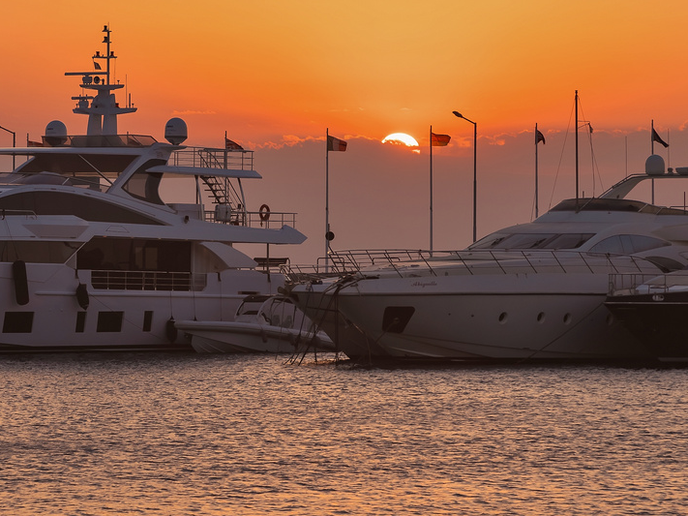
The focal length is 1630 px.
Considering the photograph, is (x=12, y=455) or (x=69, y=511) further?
(x=12, y=455)

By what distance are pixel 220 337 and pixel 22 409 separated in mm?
14981

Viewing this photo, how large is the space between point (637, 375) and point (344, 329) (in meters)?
8.01

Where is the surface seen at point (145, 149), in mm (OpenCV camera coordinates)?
(-6096, -3328, 49771)

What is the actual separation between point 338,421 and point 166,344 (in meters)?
16.8

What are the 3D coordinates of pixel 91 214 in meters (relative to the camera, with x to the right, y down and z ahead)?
(-7.25, -1.24, 46.41)

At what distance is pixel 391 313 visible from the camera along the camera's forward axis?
42.9m

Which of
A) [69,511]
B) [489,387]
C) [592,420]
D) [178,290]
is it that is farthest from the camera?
[178,290]

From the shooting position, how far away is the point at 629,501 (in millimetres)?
22537

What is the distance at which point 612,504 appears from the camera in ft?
73.0

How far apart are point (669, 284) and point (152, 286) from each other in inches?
578

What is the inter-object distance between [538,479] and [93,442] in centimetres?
831

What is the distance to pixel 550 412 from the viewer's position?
34.2 m

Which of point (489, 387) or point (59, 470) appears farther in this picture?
point (489, 387)

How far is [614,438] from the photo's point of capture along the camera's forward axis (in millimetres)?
29816

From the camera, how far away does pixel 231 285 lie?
50.2 meters

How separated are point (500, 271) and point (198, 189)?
39.2 feet

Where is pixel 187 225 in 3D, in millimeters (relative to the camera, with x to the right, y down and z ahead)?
(-4706, -981, 48783)

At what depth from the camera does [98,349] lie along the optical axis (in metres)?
46.5

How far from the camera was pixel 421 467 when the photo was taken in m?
25.8

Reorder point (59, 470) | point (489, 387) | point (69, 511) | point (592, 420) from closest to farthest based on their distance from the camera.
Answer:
point (69, 511), point (59, 470), point (592, 420), point (489, 387)

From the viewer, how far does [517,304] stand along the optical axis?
44.0 meters

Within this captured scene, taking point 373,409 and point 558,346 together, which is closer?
point 373,409
